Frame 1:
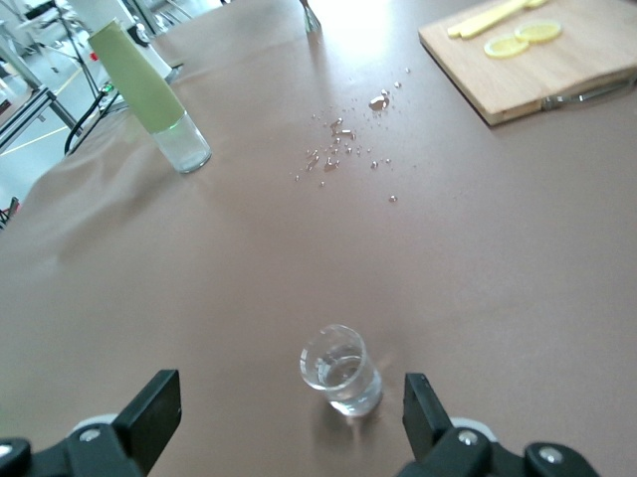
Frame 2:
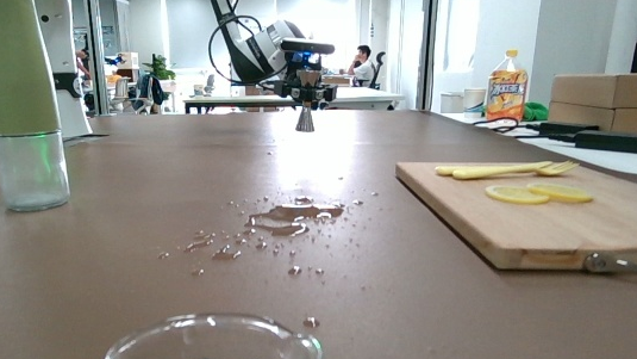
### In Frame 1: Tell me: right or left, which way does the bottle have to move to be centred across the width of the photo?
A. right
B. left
A

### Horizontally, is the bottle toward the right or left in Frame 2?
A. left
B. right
B

